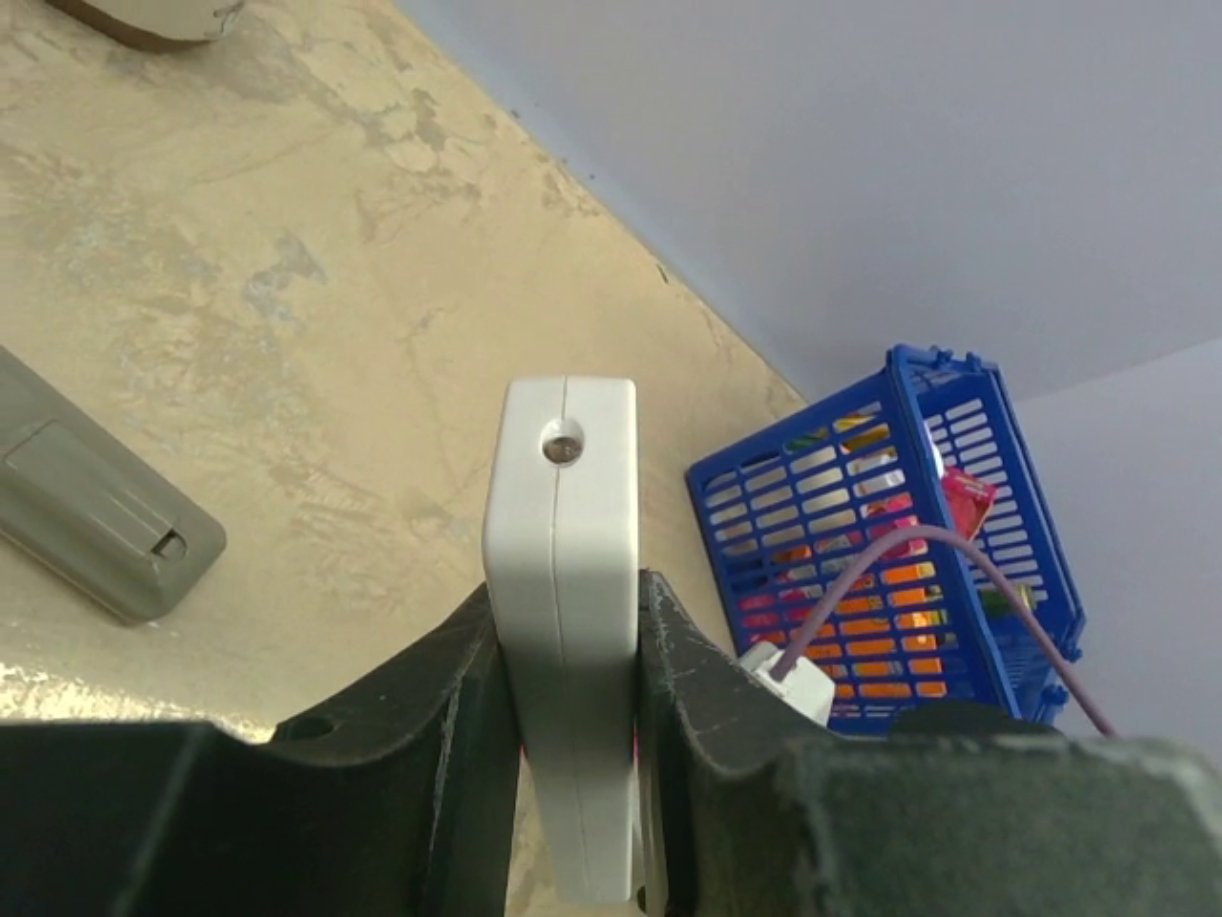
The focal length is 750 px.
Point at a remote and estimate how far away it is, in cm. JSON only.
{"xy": [558, 554], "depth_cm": 9.2}
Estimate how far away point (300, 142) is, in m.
0.421
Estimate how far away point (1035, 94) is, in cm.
59.5
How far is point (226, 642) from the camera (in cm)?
31.3
